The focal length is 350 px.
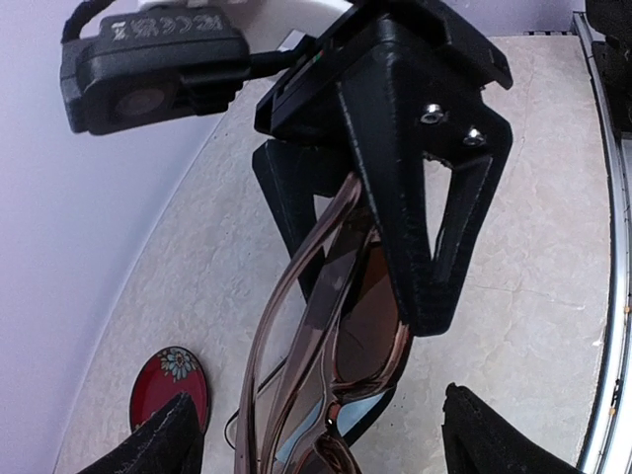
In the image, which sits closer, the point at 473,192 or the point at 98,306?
the point at 473,192

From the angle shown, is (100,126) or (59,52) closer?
(100,126)

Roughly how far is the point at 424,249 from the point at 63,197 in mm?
634

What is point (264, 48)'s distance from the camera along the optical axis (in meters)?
0.108

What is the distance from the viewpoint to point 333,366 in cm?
11.0

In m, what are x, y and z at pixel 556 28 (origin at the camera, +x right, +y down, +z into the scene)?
(0.428, -0.375, 0.441)

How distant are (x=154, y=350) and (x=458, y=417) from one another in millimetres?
483

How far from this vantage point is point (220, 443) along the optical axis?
1.083 feet

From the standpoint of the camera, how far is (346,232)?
0.116 m

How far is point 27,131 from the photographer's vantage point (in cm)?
42.8

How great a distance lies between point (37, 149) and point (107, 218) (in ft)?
0.626

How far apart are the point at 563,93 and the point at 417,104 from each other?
0.412 metres

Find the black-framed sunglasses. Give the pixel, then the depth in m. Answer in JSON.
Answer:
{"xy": [371, 318], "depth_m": 0.106}

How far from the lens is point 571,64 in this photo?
1.160ft

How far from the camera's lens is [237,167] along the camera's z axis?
59.0 centimetres

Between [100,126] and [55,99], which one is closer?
[100,126]

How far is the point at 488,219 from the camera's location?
31.9 cm

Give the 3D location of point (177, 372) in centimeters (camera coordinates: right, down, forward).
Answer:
(-18.1, 17.4, 40.3)
